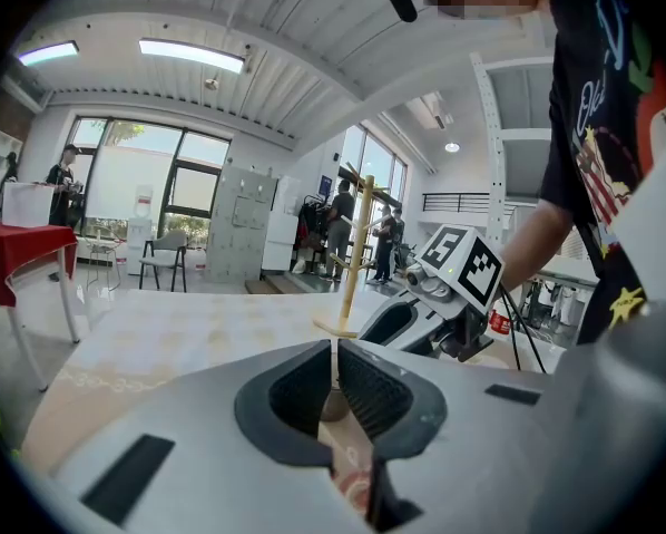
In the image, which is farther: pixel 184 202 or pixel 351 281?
pixel 184 202

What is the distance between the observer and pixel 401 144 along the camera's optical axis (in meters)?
4.90

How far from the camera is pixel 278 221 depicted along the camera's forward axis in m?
2.75

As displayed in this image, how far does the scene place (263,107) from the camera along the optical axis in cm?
192.3

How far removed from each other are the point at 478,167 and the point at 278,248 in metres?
7.13

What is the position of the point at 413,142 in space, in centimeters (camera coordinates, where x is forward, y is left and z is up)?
(471.6, -285.3, 437.4)

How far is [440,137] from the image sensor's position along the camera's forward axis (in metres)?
4.46

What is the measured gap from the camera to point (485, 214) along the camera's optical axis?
458.3 cm

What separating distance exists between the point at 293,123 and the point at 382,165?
3805 mm

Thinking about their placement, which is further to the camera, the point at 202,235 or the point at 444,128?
the point at 444,128

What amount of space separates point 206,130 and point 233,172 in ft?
4.14

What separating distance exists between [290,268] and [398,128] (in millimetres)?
5317

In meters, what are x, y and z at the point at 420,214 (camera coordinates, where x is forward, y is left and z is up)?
(6.429, -3.689, 2.184)

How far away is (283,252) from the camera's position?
2.93 meters

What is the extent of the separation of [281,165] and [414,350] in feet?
12.12

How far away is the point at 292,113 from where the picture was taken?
2070 mm

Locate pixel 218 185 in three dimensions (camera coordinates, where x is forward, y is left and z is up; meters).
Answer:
(2.082, 1.718, 1.202)

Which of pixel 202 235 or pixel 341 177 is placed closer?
pixel 202 235

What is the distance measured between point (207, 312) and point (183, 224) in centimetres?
334.2

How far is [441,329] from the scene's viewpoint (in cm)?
15.8

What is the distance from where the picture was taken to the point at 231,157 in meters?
2.18

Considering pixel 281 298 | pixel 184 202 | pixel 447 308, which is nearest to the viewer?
pixel 447 308

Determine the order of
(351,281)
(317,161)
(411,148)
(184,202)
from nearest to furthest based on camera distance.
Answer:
(351,281)
(184,202)
(317,161)
(411,148)
